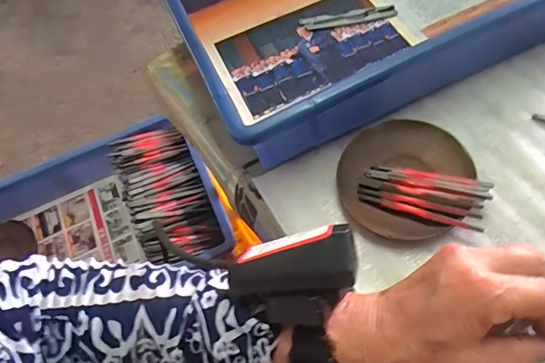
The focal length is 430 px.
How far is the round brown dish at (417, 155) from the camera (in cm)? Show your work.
Opposite edges: (335, 174), (477, 174)
True size ≈ 12.1 cm
Size in the image = 477 - 335 = 142 px
Depth = focal length · true size / size in the image = 430 · 12.1 / 142 = 36.6 cm
